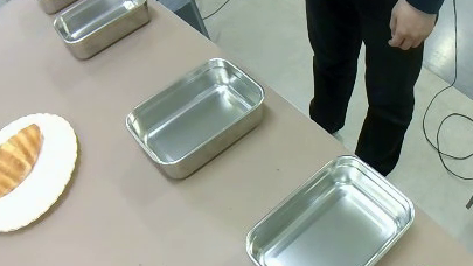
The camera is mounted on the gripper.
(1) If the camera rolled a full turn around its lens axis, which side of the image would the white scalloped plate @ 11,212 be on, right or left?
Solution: left
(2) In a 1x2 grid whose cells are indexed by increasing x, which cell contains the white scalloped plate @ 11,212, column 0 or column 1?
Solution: column 0
